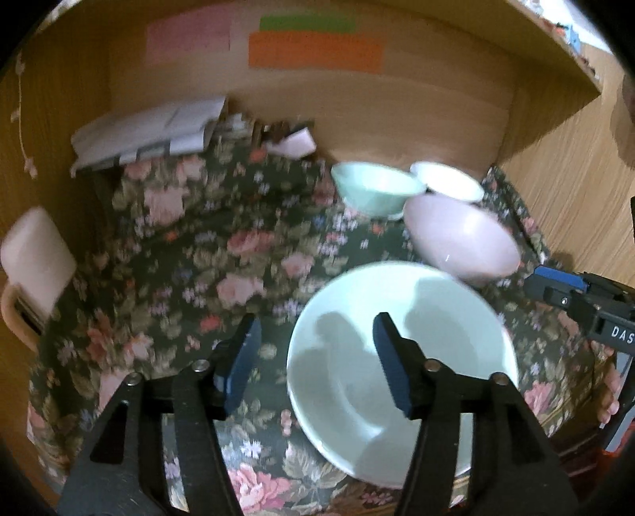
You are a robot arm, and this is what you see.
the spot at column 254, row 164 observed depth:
0.27 meters.
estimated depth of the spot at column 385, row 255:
0.28 meters.
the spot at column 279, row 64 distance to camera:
0.27 meters.
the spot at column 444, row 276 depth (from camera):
0.21 meters.
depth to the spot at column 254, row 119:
0.32 meters.
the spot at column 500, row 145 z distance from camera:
0.38 meters.
